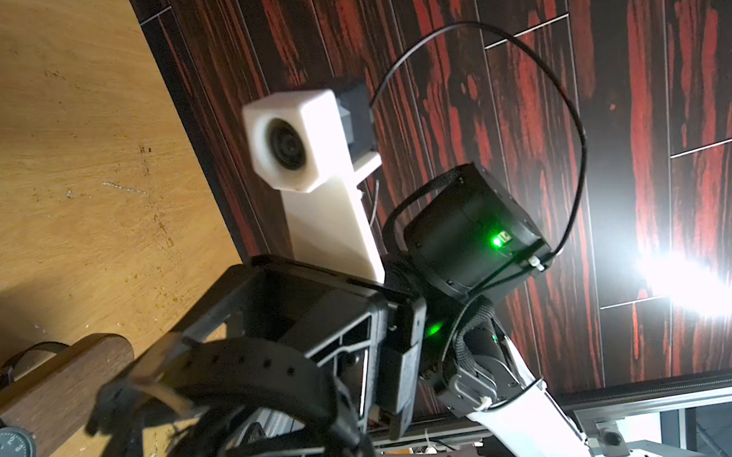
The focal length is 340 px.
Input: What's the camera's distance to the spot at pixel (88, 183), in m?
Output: 0.368
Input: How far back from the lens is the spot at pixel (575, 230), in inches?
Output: 24.1
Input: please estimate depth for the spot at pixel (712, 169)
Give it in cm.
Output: 57.3
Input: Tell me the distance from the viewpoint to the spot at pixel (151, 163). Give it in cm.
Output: 47.0
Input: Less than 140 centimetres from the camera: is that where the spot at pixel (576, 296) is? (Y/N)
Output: Y
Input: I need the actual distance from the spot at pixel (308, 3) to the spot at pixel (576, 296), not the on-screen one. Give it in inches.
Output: 25.5
